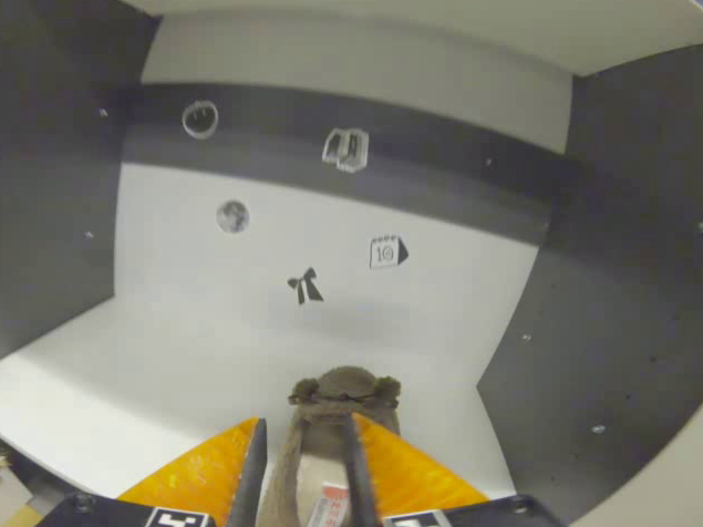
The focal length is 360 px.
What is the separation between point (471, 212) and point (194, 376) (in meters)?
0.331

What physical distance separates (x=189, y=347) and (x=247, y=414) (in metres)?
0.123

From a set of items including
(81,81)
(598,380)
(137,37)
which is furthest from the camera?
(137,37)

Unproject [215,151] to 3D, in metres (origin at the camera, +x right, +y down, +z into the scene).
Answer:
(-0.142, -0.140, 0.344)

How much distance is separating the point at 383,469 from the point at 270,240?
0.306 metres

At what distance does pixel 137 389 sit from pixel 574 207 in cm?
44.6

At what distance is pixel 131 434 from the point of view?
202 mm

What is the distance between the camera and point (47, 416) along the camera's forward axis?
0.178 meters

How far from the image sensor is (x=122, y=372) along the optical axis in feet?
0.880

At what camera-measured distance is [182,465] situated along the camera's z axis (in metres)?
0.086

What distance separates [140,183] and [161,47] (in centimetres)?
20.4

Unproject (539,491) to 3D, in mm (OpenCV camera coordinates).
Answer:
(154, 190, 188)

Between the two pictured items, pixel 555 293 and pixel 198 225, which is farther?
pixel 198 225

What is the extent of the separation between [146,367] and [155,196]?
0.219 metres

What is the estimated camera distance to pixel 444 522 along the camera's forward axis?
0.060 meters

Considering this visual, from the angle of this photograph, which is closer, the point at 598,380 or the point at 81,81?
the point at 598,380

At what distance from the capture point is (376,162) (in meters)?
0.339

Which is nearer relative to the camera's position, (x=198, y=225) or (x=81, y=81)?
(x=81, y=81)

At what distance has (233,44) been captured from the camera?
12.23 inches

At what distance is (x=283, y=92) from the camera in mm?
325

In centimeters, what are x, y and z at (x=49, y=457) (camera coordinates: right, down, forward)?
(-21.0, 15.6, 14.3)

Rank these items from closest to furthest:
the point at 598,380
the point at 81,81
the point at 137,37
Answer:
the point at 598,380 → the point at 81,81 → the point at 137,37

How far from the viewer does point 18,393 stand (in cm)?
18.2
